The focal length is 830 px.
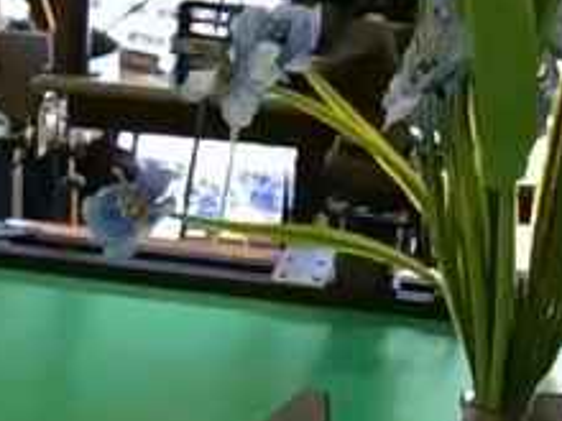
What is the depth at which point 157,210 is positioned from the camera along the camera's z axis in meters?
0.278

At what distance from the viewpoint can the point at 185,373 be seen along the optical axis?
22.98 inches

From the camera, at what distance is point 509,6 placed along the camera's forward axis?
0.646 feet

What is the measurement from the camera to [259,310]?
2.347ft

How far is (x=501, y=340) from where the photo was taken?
25.2 centimetres

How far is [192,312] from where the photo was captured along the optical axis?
702mm

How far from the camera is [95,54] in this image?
115.8cm

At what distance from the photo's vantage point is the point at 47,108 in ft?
3.734

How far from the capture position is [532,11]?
0.645ft

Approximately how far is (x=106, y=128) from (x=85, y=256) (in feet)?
1.281

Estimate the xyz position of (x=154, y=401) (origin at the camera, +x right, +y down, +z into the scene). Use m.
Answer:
(-0.081, 0.124, 0.537)

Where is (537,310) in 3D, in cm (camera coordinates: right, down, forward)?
(7.9, 3.1, 24.8)

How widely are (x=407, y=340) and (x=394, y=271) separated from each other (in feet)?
0.289

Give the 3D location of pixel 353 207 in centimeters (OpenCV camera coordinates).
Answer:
(7.0, -0.1, 78.2)

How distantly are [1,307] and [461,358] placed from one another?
36.8cm
